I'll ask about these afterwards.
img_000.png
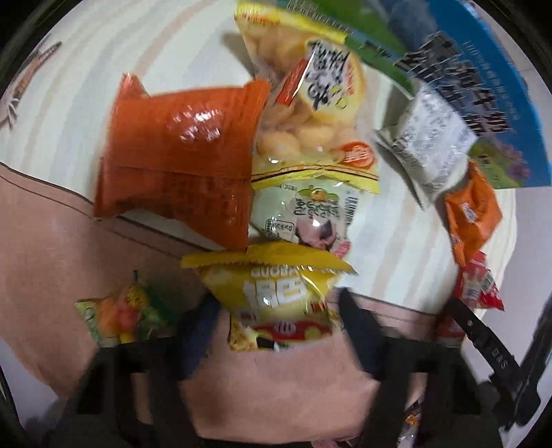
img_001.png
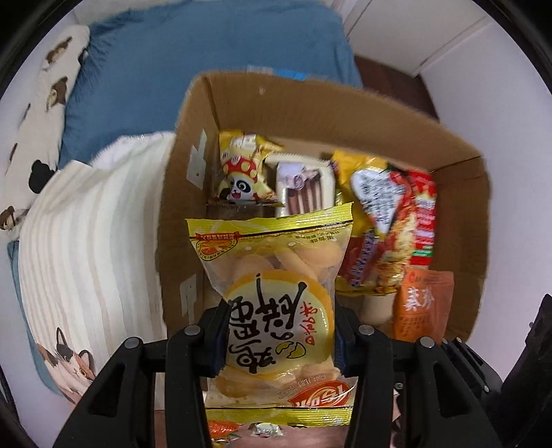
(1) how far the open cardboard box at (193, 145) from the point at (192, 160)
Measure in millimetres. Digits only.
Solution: 13
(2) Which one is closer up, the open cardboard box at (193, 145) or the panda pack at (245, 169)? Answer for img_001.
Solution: open cardboard box
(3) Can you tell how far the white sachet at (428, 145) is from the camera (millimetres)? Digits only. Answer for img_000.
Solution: 126
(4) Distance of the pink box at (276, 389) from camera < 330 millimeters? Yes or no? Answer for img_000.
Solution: Yes.
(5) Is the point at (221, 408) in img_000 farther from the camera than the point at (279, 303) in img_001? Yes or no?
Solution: Yes.
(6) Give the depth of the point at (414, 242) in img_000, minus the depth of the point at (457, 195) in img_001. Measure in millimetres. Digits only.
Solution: -58
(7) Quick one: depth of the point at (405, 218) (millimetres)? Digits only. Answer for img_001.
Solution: 211
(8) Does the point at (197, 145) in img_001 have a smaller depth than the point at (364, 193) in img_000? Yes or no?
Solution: No.
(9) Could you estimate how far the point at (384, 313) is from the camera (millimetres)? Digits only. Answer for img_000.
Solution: 155
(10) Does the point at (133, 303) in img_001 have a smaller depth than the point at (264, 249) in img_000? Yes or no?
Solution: No.
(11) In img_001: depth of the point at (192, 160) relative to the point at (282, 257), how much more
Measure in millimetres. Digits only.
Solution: 54
